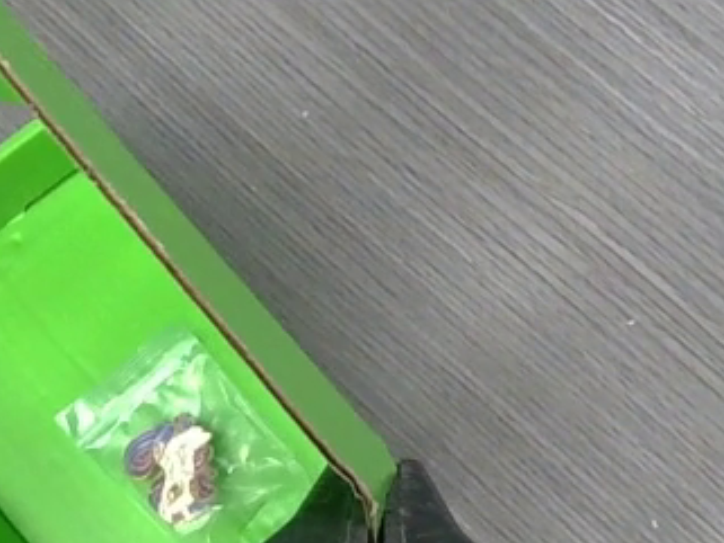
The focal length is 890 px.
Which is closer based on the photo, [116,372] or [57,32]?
[116,372]

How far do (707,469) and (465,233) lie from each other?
0.292 ft

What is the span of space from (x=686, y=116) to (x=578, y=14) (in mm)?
42

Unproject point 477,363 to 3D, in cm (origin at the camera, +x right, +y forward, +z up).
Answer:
(3.0, 23.2, -2.5)

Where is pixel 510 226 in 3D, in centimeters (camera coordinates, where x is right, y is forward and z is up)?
(4.1, 24.1, 1.2)

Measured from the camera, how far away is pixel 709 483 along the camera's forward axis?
220 millimetres

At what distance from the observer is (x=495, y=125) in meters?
0.250

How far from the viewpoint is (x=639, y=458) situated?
22.3cm

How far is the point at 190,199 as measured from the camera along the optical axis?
247 mm

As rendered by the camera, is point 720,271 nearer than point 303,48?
Yes

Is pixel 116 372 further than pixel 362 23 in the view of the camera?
No

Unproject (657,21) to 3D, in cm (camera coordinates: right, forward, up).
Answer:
(8.4, 25.6, 7.1)

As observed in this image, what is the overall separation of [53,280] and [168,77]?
0.216 feet

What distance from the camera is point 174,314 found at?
235mm

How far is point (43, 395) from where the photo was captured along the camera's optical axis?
0.757 ft

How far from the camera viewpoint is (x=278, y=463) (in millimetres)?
223

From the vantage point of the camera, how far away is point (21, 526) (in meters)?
0.222

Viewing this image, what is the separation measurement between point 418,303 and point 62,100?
0.121 metres

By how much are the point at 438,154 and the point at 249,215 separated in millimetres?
55

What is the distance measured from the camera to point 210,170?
0.250 meters

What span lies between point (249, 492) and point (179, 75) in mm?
119
